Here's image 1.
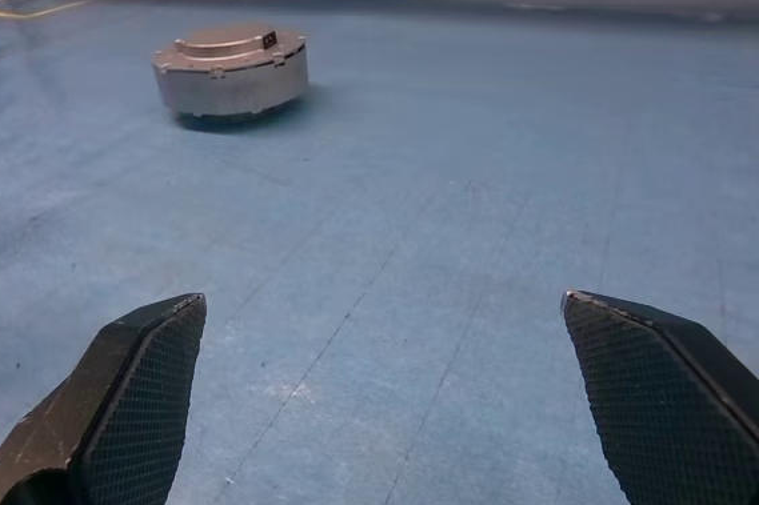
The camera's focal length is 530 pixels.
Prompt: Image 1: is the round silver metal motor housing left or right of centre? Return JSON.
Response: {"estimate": "left"}

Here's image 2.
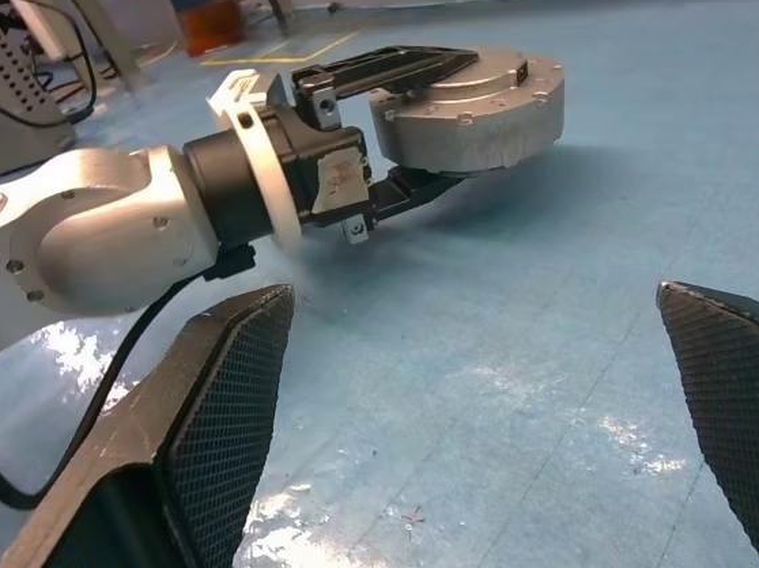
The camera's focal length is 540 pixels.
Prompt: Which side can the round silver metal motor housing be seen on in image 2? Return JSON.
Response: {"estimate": "right"}

